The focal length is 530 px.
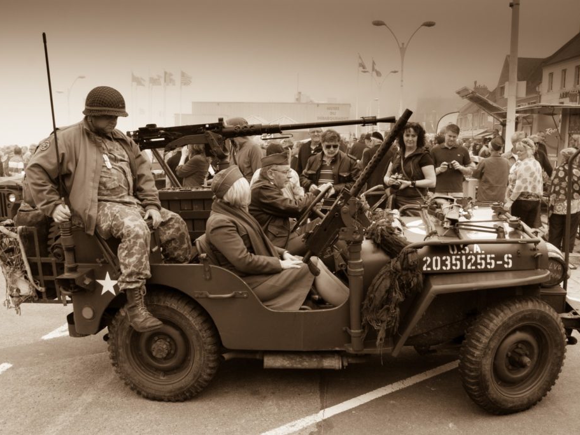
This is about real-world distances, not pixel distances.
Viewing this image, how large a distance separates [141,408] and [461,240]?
8.38 ft

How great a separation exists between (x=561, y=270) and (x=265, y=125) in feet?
9.83

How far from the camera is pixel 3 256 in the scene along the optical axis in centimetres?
394

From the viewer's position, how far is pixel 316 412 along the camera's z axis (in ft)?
12.4

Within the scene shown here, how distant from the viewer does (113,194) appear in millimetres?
3874

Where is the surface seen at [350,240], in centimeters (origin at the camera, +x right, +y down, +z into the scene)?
(39, 15, 345)

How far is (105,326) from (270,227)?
169 centimetres

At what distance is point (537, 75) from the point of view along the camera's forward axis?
39226 millimetres

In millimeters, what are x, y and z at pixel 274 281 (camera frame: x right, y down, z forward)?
(-115, 465, 3866)

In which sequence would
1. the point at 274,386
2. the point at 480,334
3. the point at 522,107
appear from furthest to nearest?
the point at 522,107 → the point at 274,386 → the point at 480,334

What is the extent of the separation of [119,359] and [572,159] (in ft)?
12.9

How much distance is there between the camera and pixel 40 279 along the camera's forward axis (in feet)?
13.0

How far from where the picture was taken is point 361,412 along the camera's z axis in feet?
12.3

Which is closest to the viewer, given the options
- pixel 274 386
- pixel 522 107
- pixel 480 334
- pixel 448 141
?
pixel 480 334

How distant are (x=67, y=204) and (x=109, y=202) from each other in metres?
0.27

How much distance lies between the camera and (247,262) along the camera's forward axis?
3.78 m

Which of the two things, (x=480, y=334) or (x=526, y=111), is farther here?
(x=526, y=111)

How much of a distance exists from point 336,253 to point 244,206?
102 cm

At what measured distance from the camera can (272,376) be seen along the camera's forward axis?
4365 mm

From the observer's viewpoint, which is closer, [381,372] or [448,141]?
[381,372]

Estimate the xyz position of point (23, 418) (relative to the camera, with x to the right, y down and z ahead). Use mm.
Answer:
(-1865, 1407, 3782)

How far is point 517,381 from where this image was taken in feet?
12.1

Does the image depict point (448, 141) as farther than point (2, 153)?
No
